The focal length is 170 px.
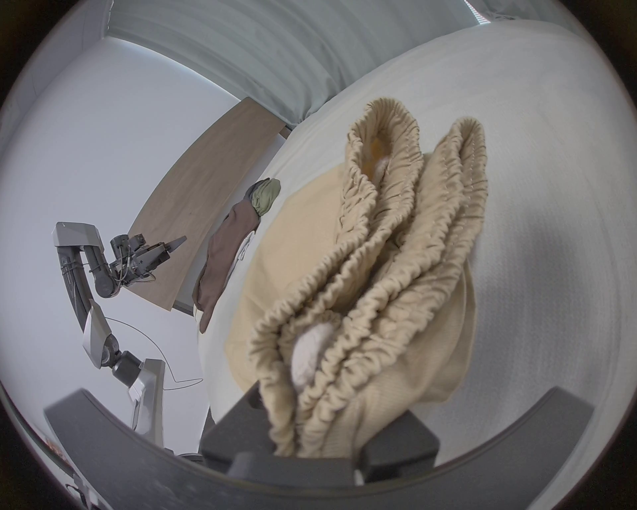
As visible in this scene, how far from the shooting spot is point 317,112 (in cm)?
90.4

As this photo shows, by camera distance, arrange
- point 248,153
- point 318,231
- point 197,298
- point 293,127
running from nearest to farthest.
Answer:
point 318,231 < point 197,298 < point 248,153 < point 293,127

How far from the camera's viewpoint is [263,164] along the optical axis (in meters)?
1.071

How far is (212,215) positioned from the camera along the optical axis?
86.1cm

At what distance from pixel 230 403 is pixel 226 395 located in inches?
0.81

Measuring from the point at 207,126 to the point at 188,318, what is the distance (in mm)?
1214

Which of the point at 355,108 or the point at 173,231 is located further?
the point at 173,231

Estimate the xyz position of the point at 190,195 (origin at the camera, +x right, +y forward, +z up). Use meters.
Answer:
(-0.702, 0.789, 0.338)

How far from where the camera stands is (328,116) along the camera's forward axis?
536 millimetres

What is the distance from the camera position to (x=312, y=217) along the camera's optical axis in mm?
172

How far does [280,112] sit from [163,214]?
108.6 centimetres

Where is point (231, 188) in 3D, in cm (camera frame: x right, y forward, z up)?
(-51.9, 92.7, 40.8)

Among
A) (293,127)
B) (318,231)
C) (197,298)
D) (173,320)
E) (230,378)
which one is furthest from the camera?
(293,127)

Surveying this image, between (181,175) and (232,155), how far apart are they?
0.340 metres

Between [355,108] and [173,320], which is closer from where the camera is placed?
[355,108]

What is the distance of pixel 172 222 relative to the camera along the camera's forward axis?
2.399 ft

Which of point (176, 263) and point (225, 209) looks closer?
point (176, 263)

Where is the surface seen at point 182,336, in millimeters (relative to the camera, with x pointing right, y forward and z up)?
(-714, 714, -424)

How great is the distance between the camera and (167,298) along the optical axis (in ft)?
2.284

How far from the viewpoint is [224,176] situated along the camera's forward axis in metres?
0.903

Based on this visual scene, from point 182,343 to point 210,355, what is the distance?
69.1cm

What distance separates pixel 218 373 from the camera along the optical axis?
232 mm

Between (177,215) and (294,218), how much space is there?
0.921 metres
